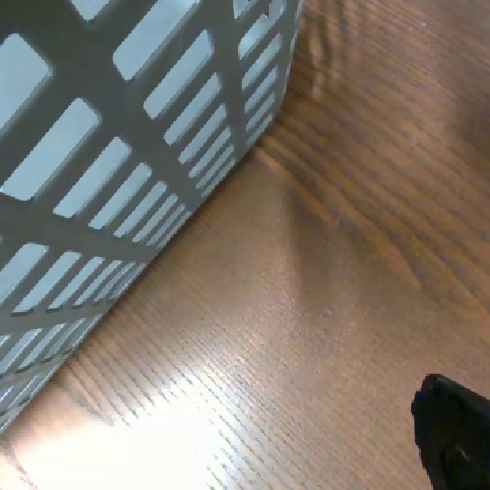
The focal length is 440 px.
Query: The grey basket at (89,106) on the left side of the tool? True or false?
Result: true
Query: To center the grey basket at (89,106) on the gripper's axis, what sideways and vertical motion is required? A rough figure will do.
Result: left: 2 cm, up: 6 cm
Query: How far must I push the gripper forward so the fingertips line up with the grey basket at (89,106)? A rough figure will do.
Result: 3 cm
